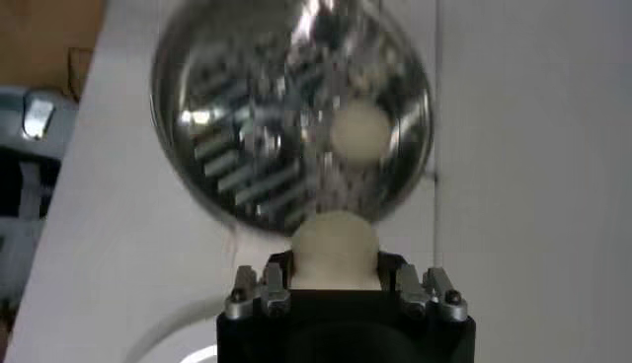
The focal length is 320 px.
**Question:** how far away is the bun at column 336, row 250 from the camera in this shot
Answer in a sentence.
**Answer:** The estimated depth of the bun at column 336, row 250 from the camera is 21cm.

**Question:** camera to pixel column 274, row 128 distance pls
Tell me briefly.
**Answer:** Pixel column 274, row 128 is at a depth of 39cm.

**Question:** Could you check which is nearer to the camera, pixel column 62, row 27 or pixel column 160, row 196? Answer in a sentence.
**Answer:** Of pixel column 160, row 196 and pixel column 62, row 27, the one nearer the lens is pixel column 160, row 196.

